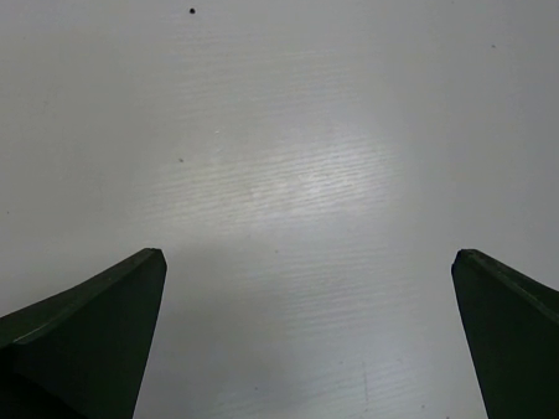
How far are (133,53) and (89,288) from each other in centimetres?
23.6

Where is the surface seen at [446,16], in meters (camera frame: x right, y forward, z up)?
(0.125, 0.349, 0.144)

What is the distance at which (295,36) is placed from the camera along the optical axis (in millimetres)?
330

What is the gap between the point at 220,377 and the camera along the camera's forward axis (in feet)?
1.027

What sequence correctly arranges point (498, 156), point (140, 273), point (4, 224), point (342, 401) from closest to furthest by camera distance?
point (140, 273)
point (4, 224)
point (342, 401)
point (498, 156)

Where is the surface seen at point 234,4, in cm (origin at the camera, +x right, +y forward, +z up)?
(-3.0, 32.4, 13.8)

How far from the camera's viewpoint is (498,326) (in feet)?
0.365

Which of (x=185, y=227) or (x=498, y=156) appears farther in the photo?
(x=498, y=156)

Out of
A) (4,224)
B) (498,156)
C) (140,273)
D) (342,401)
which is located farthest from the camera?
(498,156)

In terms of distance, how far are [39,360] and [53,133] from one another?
24.8cm

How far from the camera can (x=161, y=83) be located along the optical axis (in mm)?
315

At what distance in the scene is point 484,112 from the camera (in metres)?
0.351

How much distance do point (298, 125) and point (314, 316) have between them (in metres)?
0.128

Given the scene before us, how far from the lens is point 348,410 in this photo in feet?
1.067

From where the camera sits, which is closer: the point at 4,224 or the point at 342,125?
the point at 4,224

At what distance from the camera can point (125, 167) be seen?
12.18 inches

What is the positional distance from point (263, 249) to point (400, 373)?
0.418 feet

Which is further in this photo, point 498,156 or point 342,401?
point 498,156

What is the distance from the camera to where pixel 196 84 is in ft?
1.044

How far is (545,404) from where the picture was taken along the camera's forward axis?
0.294ft

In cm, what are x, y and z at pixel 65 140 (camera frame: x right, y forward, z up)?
(-13.0, 30.4, 4.2)

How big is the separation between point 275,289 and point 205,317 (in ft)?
0.156

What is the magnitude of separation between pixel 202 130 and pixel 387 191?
13.2 cm
